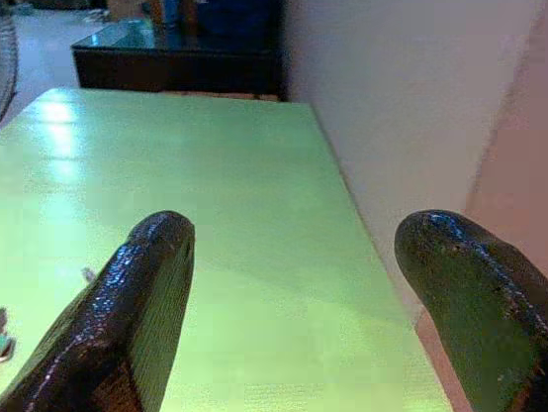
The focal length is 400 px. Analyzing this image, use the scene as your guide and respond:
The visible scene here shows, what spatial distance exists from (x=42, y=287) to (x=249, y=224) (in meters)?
0.19

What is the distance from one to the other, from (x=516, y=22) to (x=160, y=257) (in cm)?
21.7

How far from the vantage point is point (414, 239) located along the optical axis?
96 mm

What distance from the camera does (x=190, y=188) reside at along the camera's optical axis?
0.46m

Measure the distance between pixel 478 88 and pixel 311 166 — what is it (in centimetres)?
30.5

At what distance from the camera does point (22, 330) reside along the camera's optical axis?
28.6 centimetres

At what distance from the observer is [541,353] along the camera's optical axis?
6.0 cm

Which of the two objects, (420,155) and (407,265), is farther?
(420,155)

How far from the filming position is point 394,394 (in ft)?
0.87

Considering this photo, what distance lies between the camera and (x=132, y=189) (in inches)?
17.80

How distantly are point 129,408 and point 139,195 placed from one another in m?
0.40

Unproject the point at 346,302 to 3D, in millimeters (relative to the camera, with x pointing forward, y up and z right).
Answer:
(333, -79, 60)

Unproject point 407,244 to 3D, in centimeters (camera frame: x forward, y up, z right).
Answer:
(10.0, -0.9, 3.3)

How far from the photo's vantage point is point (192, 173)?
49.2cm

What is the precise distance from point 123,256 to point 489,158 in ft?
0.70

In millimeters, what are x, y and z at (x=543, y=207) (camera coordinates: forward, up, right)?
(236, -1, 159)

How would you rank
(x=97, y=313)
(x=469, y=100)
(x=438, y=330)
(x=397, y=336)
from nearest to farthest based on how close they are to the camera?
(x=97, y=313) < (x=438, y=330) < (x=469, y=100) < (x=397, y=336)

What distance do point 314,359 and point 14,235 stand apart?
292 millimetres

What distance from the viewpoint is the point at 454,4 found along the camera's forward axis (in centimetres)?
26.0

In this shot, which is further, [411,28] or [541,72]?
[411,28]

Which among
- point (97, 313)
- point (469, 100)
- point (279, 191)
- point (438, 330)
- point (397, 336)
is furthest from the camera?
point (279, 191)

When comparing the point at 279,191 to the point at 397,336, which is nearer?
the point at 397,336

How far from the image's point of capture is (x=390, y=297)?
34.1 centimetres
